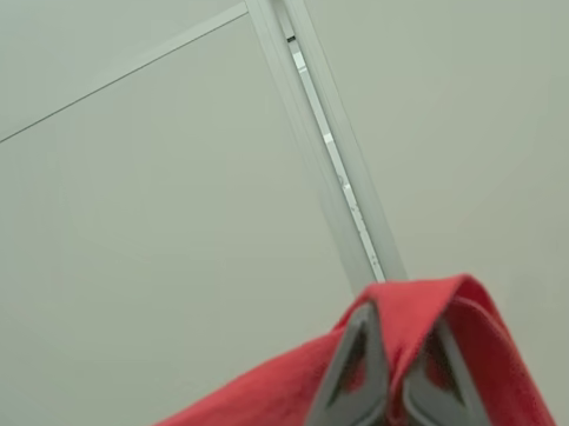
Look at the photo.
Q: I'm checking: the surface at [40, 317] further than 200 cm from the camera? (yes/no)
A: No.
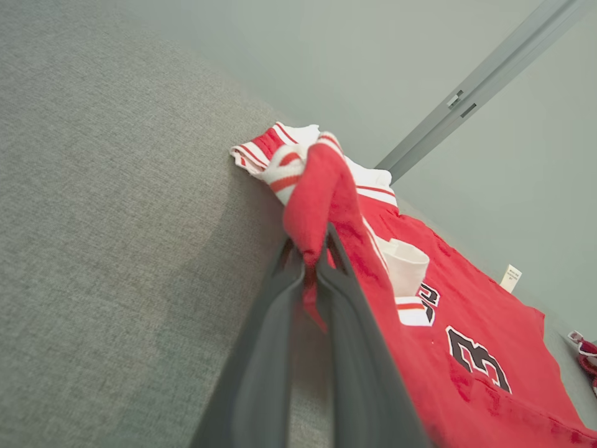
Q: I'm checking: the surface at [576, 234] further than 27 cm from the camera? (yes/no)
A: Yes.
